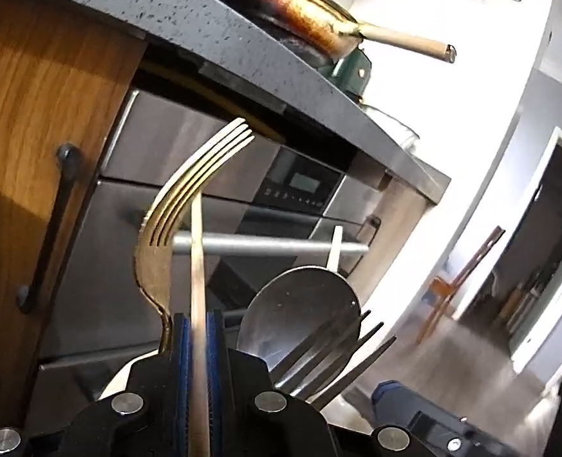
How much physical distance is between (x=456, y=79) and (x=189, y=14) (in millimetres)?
1092

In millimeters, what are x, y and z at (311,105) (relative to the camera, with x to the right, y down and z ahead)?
(34, -123, 385)

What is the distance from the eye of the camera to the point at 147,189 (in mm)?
324

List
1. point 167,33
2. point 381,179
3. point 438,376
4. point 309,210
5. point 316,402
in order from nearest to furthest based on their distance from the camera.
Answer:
point 316,402
point 167,33
point 309,210
point 381,179
point 438,376

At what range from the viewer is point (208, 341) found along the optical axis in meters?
0.10

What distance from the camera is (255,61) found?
0.972ft

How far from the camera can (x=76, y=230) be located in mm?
292

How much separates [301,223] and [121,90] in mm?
360

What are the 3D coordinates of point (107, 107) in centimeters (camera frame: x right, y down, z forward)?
(-12.1, -8.8, 25.3)

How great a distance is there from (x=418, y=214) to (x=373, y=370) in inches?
35.81

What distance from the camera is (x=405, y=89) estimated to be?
1.17m

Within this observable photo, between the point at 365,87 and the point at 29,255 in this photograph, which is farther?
the point at 365,87

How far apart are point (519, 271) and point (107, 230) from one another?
5.44 meters

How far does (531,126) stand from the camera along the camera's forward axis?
2.98 meters

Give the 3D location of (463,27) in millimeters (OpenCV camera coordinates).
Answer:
(613, -620, 1057)

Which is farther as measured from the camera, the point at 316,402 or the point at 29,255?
the point at 29,255

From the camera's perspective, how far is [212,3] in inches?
9.30

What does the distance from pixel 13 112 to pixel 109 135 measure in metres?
0.08

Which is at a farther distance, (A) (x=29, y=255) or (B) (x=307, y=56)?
(B) (x=307, y=56)

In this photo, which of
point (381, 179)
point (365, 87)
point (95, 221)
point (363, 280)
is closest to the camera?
point (95, 221)

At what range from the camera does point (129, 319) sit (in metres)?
0.40

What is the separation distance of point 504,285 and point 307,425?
18.018 ft

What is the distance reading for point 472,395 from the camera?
205.7cm
